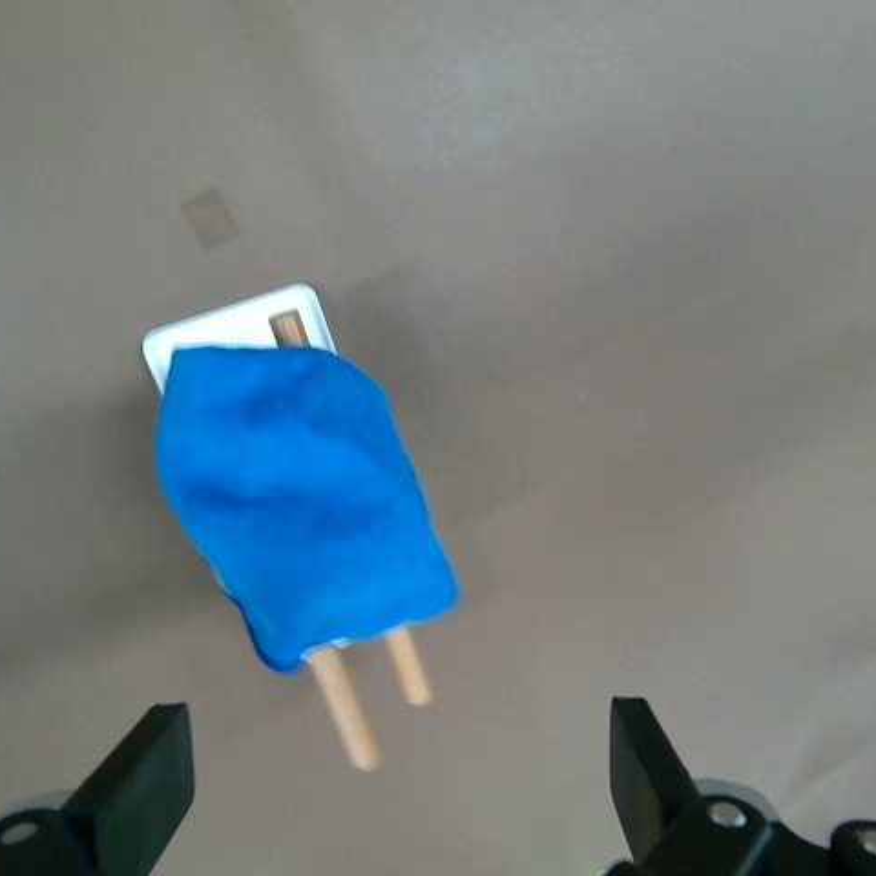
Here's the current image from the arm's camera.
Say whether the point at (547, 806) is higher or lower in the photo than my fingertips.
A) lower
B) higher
A)
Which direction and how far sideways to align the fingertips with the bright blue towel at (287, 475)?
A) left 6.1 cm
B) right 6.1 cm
A)
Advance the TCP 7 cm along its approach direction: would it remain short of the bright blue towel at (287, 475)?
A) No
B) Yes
B)
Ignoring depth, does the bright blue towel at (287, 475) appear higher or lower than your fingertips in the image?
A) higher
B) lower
A)
